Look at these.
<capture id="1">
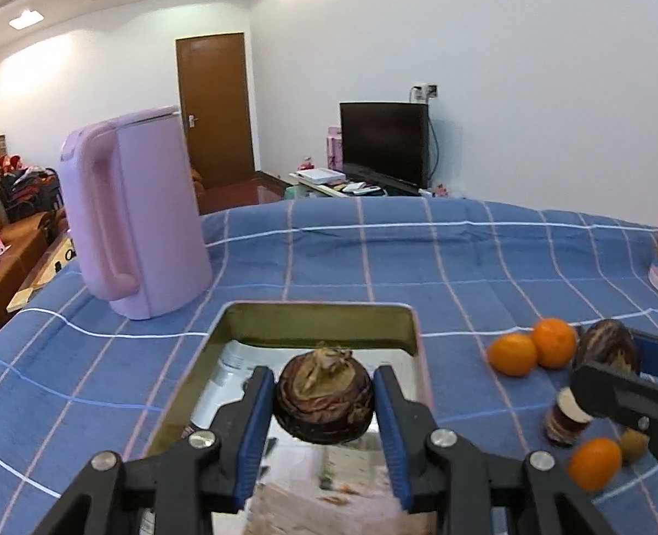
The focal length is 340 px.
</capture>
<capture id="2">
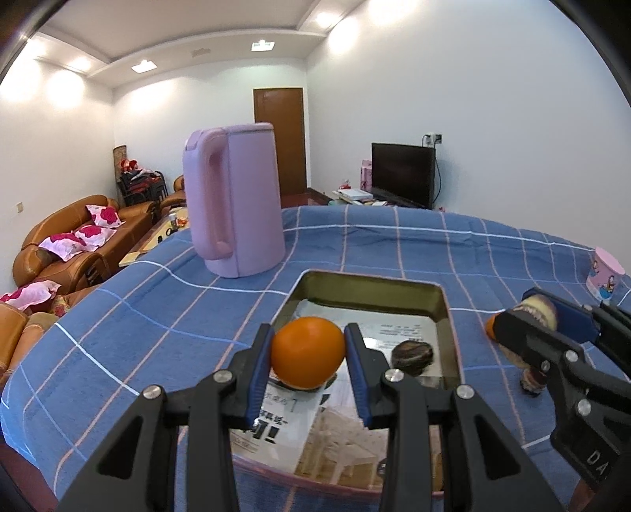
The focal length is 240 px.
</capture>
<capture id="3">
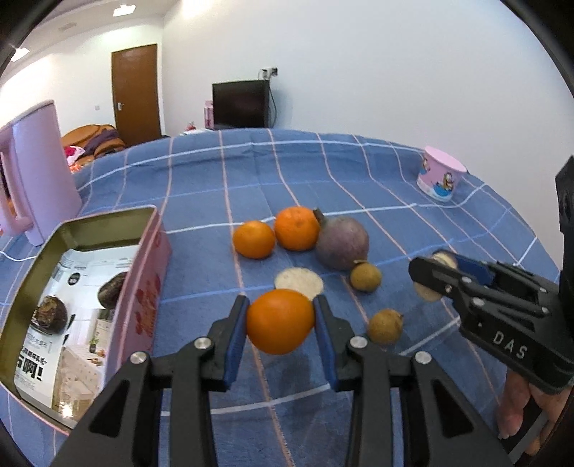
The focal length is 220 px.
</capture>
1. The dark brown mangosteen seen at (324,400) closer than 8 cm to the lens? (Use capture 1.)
No
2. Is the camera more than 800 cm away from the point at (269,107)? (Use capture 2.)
No
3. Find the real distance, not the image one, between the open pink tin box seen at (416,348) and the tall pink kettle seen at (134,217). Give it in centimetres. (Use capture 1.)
27.3
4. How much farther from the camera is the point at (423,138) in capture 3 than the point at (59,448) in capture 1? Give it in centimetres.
66.0
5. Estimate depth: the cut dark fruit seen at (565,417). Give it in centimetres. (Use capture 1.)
16.1
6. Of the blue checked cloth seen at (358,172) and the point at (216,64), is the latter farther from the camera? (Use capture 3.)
Yes
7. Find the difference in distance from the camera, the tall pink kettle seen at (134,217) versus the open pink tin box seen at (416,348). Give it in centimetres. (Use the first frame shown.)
6.4
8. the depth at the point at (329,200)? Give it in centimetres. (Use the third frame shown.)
29.6
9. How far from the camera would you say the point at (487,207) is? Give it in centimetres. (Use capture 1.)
42.5
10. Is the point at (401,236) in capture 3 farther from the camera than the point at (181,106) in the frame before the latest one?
No
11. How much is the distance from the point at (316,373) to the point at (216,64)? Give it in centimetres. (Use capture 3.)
258.9
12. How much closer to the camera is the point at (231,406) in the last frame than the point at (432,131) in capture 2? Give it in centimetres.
128.5
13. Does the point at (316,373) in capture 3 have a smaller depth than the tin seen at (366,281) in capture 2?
Yes
